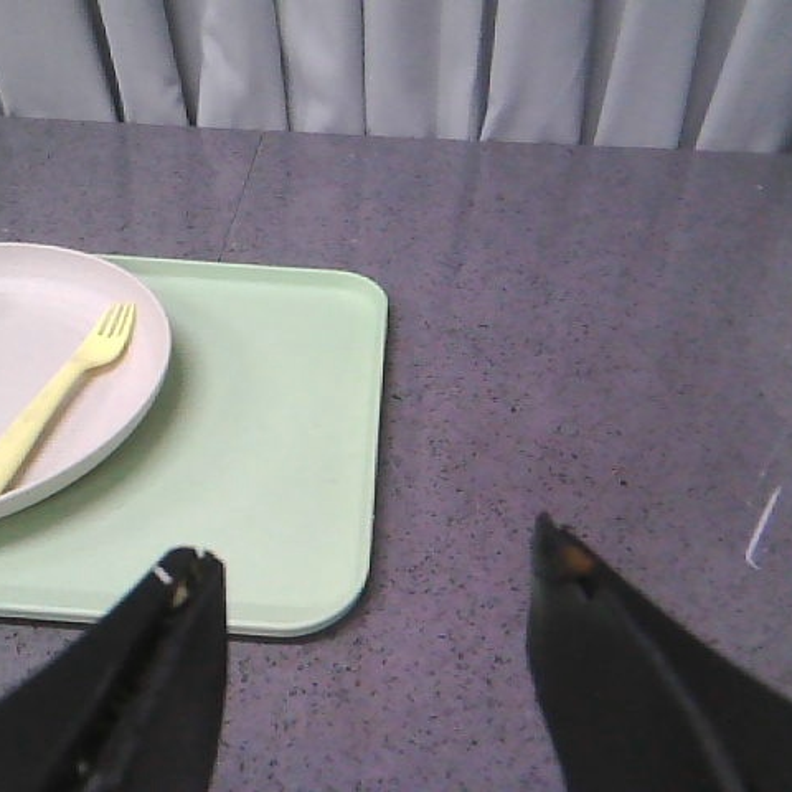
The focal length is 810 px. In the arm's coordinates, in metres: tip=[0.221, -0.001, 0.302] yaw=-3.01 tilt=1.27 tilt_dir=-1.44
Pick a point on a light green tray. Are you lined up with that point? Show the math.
Light green tray: at (249, 462)
Where the gripper would land if lowered vertically: below the picture
Gap right in the picture: about -0.058 m
Gap up in the picture: about 0.219 m
Picture right, in the arm's axes = (cos(yaw), sin(yaw)) = (cos(-3.01), sin(-3.01)) = (-0.991, -0.131)
Picture up, in the arm's axes = (-sin(yaw), cos(yaw)) = (0.131, -0.991)
Move = gap right * picture right + gap up * picture up = -0.058 * (-0.991, -0.131) + 0.219 * (0.131, -0.991) = (0.086, -0.209) m
New position = tip + move = (0.221, -0.001) + (0.086, -0.209) = (0.307, -0.210) m
Distance to move = sqrt(0.086^2 + (-0.209)^2) = 0.226 m
Lined up (within 0.02 m)? 0.226 >= 0.02, so no
